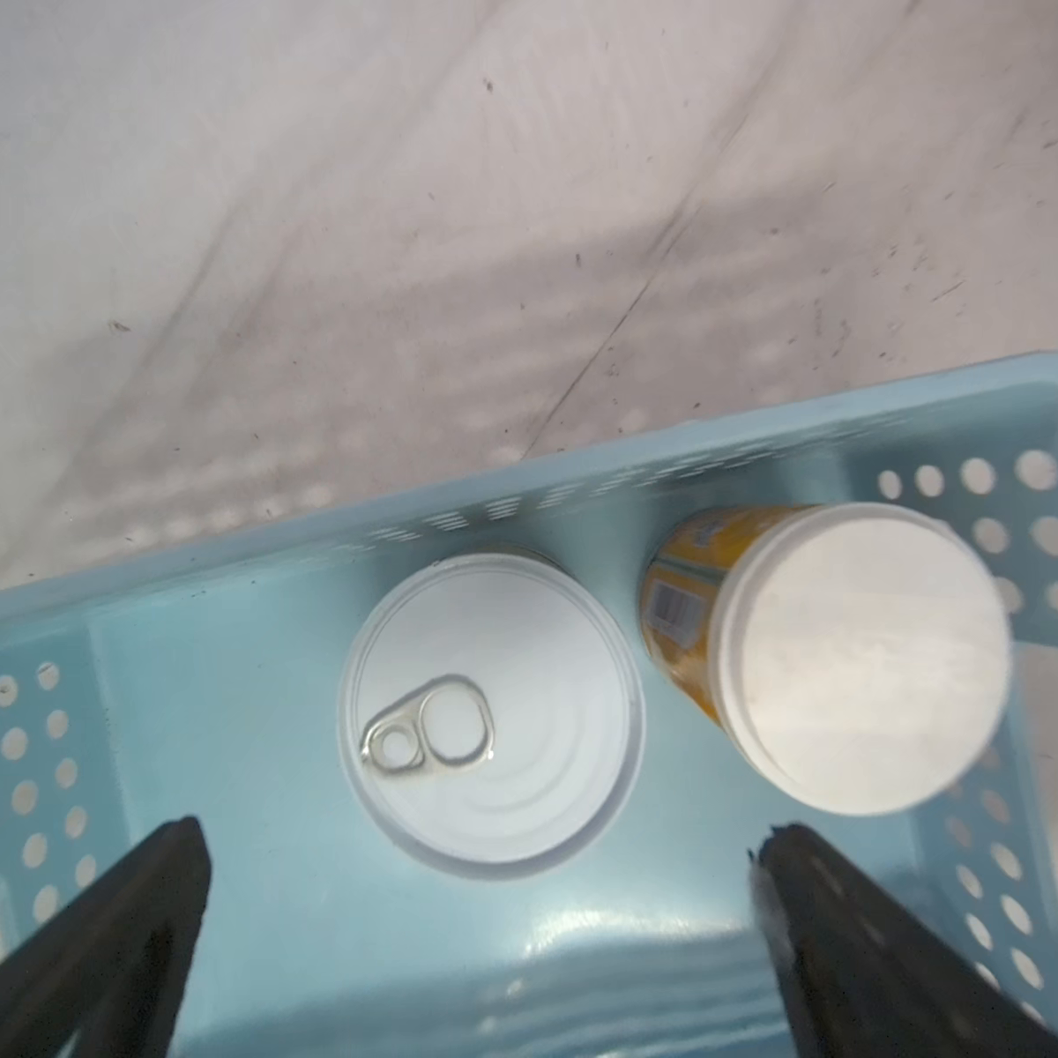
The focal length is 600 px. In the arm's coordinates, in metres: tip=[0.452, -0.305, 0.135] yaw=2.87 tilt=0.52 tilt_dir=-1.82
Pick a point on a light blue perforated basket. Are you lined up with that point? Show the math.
Light blue perforated basket: at (160, 666)
Spot straight below the gripper: (493, 750)
Gap right in the image: about -0.116 m
Gap up in the image: about 0.009 m
Image right, in the arm's axes = (cos(yaw), sin(yaw)) = (cos(2.87), sin(2.87)) = (-0.963, 0.268)
Image up, in the arm's axes = (-sin(yaw), cos(yaw)) = (-0.268, -0.963)
Move = gap right * image right + gap up * image up = -0.116 * (-0.963, 0.268) + 0.009 * (-0.268, -0.963) = (0.109, -0.040) m
Target = tip + move = (0.452, -0.305) + (0.109, -0.040) = (0.561, -0.345) m
Length of the move = sqrt(0.109^2 + (-0.040)^2) = 0.116 m
Lined up (within 0.02 m)? 0.116 >= 0.02, so no
